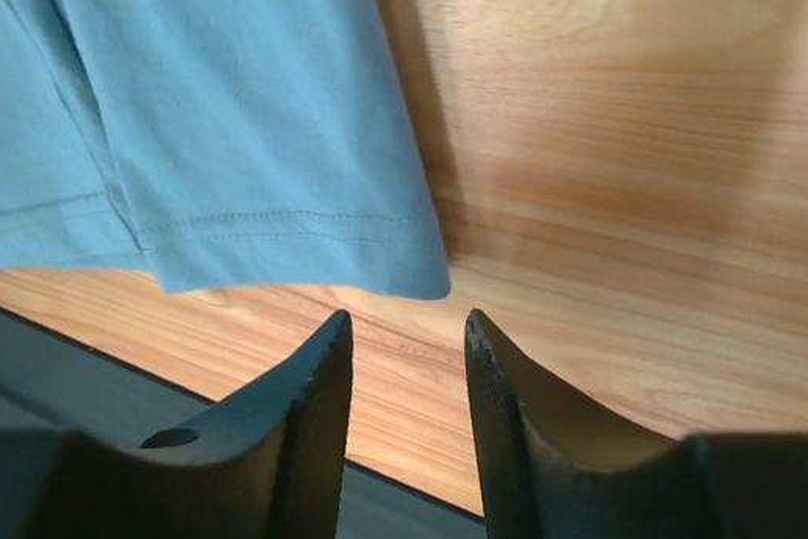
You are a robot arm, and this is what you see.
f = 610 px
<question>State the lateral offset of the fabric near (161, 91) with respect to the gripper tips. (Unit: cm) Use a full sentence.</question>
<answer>The sideways correction needed to align the end effector with the fabric near (161, 91) is 7.0 cm to the left.</answer>
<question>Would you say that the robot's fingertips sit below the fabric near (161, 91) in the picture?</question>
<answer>Yes.</answer>
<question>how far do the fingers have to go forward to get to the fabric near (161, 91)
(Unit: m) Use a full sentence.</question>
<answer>The along-axis distance from the fingertips to the fabric near (161, 91) works out to 0.062 m.</answer>
